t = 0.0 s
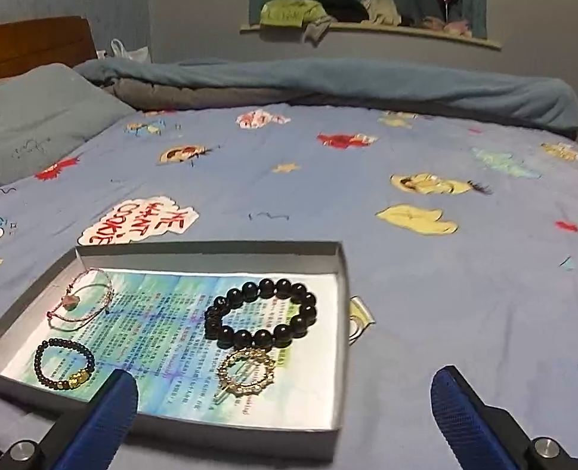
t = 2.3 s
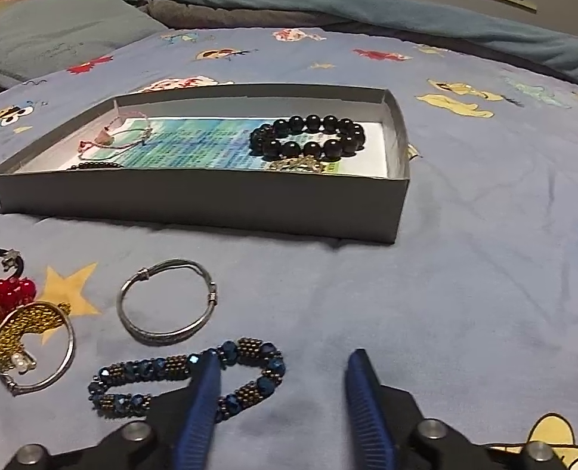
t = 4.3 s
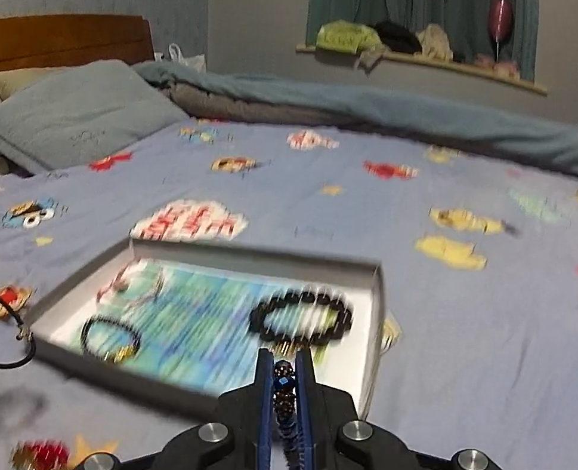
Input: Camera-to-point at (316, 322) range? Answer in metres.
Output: 0.318 metres
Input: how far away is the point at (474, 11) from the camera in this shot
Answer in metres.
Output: 2.158 metres
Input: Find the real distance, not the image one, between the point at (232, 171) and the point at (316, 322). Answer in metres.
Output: 0.499 metres
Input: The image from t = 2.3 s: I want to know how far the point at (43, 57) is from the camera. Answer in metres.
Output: 0.656 metres
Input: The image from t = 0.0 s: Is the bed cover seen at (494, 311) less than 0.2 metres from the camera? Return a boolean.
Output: false
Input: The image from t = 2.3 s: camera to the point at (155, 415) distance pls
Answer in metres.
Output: 0.081 metres
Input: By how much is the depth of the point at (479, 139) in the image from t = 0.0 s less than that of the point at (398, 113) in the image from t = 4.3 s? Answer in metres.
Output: 0.334 metres
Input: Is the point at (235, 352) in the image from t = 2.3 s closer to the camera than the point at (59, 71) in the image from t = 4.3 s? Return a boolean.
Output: true
